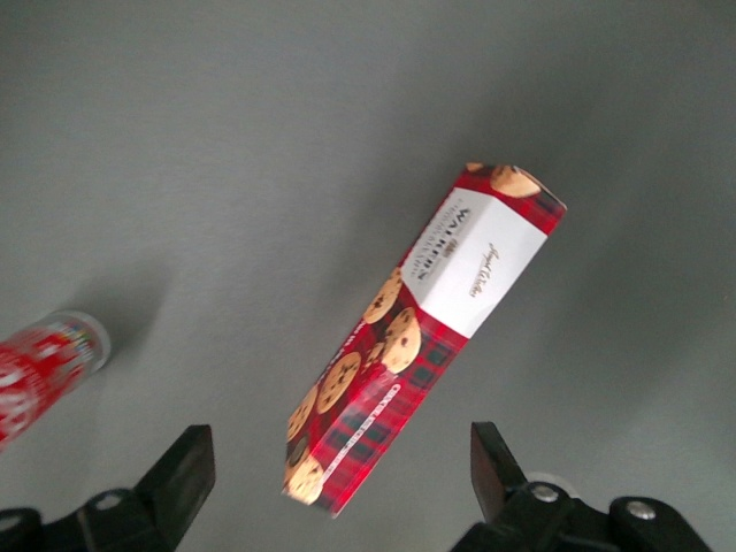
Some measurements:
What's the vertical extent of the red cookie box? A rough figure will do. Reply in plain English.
It's 9 cm tall.
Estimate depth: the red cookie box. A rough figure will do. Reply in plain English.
Its depth is about 24 cm.
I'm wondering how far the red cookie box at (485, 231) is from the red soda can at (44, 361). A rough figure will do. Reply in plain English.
approx 26 cm
